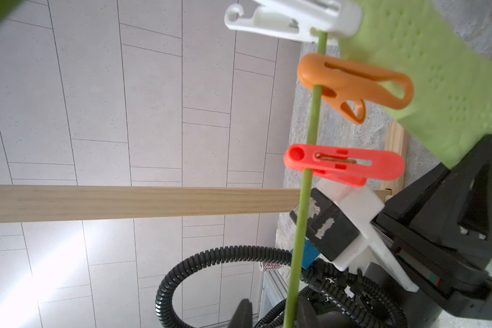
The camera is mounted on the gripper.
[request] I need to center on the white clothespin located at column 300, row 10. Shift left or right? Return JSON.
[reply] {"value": "right"}
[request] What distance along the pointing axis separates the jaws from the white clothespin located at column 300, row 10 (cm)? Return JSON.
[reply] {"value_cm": 5.1}
